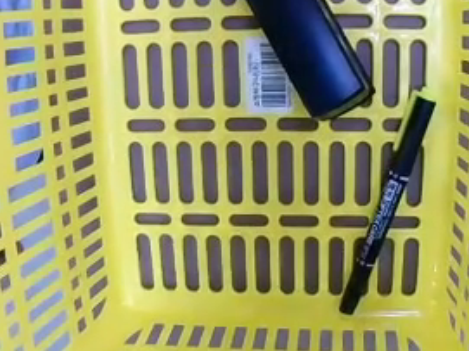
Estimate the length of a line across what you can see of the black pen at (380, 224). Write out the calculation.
Physical size ≈ 12.7 cm
Opposite edges: (350, 313), (425, 92)
Apparent size = √((425 − 350)² + (313 − 92)²) = 233 px
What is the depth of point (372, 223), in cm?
32.4
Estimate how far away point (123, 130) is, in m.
0.334
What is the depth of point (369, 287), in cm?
34.6
